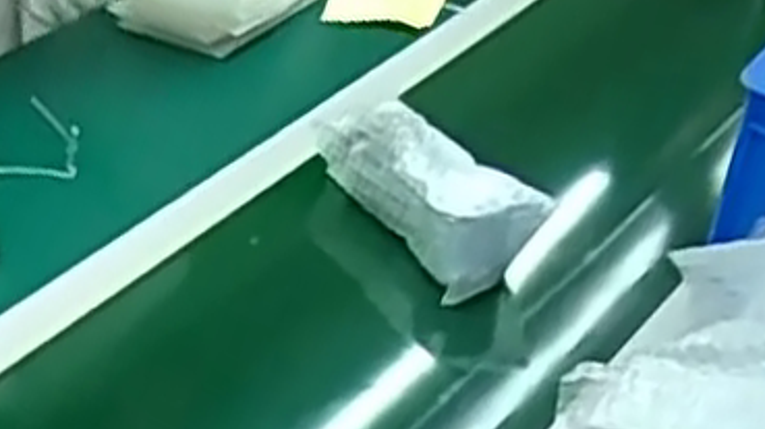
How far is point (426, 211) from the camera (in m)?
0.94
